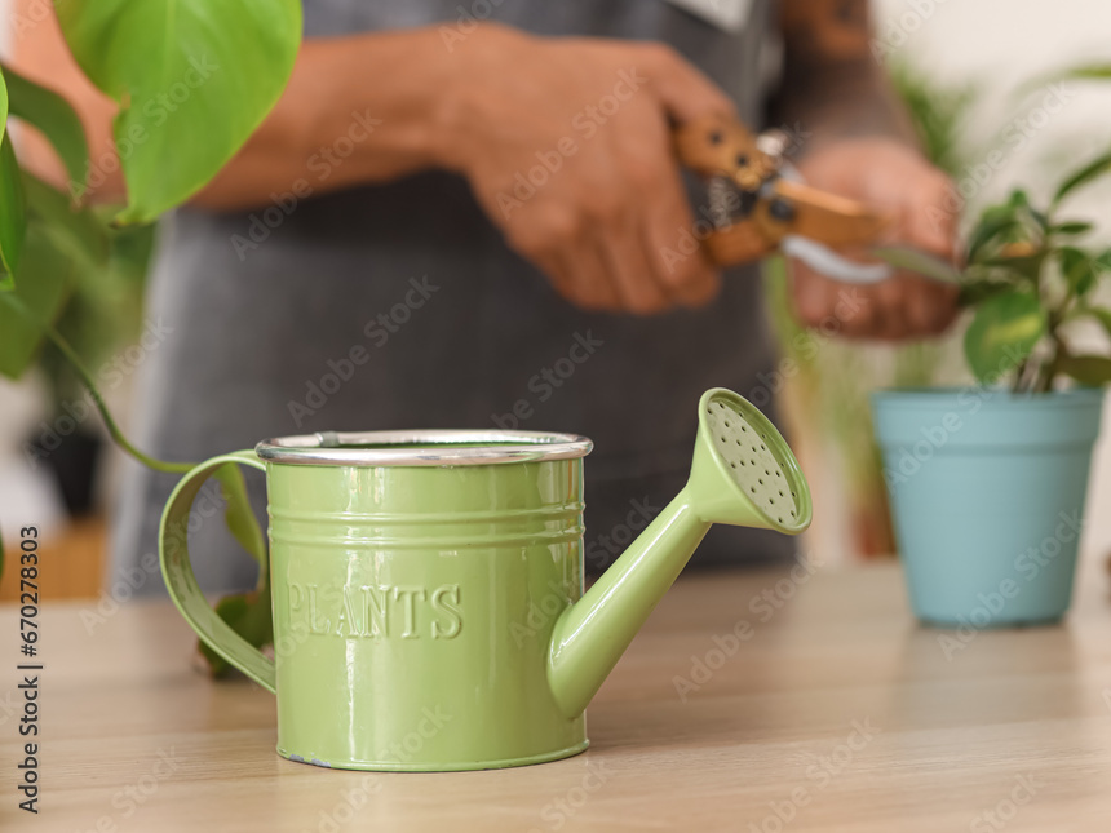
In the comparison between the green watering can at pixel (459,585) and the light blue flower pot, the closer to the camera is the green watering can.
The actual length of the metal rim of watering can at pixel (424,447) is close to 10 cm.
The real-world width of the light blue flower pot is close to 9 cm.
